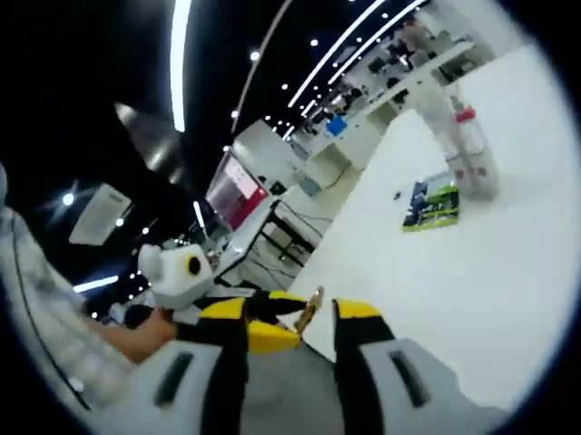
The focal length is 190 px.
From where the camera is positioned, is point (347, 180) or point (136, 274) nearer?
point (347, 180)

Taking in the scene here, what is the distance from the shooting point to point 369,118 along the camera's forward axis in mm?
2245

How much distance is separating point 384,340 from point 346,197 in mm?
2767

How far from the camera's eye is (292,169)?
449.6cm

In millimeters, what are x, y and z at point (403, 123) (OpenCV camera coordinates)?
(534, -440, 709)

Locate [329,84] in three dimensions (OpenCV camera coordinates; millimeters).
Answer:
(1220, -4118, 4824)

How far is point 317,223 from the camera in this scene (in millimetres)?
2226

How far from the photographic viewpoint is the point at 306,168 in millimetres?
3763

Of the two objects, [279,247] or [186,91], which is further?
[186,91]

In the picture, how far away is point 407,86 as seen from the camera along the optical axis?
1.490 meters

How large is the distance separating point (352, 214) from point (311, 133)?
16.145 feet

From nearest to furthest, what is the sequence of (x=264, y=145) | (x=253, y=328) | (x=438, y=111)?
(x=253, y=328), (x=438, y=111), (x=264, y=145)

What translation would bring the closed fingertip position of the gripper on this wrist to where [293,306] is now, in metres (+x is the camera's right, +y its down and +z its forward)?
(-0.008, 0.047, 0.071)

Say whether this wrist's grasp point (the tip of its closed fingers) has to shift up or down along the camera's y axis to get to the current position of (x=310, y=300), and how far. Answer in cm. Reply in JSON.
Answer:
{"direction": "down", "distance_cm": 2.4}

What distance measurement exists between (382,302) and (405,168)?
1.264 feet

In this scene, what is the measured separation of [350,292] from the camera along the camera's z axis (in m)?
0.308

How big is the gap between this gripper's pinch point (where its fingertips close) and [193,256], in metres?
0.138

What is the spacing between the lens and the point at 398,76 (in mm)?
2287

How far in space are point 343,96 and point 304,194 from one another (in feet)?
12.781

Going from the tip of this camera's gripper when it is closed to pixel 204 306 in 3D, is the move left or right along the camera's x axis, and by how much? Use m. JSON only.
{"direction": "left", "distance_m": 0.111}

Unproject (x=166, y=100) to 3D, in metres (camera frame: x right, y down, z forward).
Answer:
(-1.614, -1.512, 1.730)

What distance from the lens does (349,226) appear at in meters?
0.498

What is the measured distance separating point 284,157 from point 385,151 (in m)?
4.032

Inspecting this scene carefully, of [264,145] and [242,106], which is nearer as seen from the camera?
[242,106]

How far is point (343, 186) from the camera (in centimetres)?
314.0

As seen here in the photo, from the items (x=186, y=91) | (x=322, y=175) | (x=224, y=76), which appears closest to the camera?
(x=186, y=91)

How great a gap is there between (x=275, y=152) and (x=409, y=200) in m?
4.422
